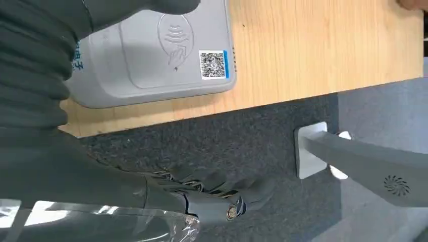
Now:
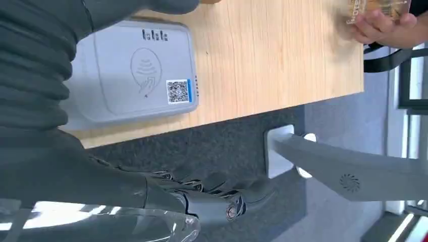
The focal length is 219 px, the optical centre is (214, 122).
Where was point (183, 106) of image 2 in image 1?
[219, 82]
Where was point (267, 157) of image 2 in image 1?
[298, 156]
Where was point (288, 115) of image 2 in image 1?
[320, 112]
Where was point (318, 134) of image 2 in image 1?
[354, 132]
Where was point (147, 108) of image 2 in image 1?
[177, 83]
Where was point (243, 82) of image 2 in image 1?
[284, 61]
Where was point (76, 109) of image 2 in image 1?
[96, 81]
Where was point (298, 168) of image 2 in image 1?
[332, 168]
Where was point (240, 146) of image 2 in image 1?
[269, 144]
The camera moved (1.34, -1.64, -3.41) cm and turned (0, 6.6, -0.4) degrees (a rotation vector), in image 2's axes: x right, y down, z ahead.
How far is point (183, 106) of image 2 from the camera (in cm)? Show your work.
In image 1: (219, 82)
Lens distortion: small
Without the rotation = (219, 82) rotated by (0, -6.6, 0.4) degrees = (194, 82)
Disparity in y = 82 − 106 = -24 px
Pixels from centre = 82 − 122 = -40 px
Depth = (focal length × move down − pixels from centre × move ahead) ÷ disparity = (219 × (-1.64) − (-40) × (-3.41)) ÷ (-24) = (-359.16 − 136.4) ÷ (-24) = -495.56 ÷ (-24) = 20.6 cm
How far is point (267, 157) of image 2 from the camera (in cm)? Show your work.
In image 1: (298, 156)
Lens distortion: small
Without the rotation = (298, 156) rotated by (0, -6.6, 0.4) degrees = (270, 155)
Disparity in x = 270 − 267 = 3 px, too small to triangulate
Estimated depth ≈ 141.4 cm
